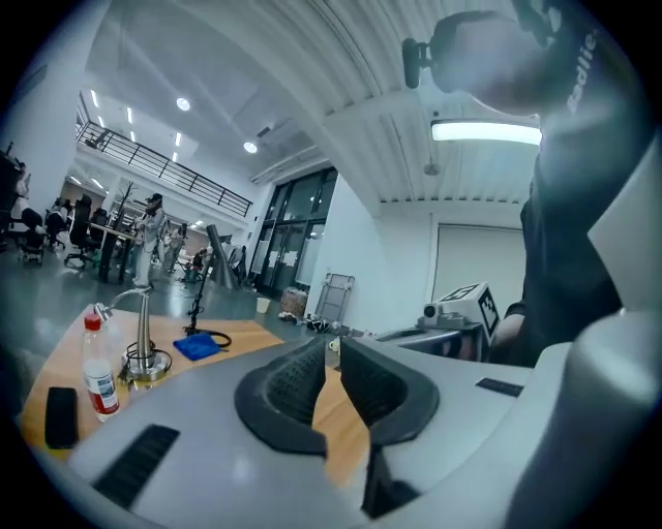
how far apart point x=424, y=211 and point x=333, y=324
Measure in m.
2.651 metres
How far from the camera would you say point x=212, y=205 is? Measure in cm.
450.2 centimetres
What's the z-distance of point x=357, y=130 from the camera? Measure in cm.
146.3 centimetres
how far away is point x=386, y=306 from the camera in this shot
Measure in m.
2.545 metres
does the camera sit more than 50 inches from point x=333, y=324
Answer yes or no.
yes
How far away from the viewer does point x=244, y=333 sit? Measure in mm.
799 millimetres
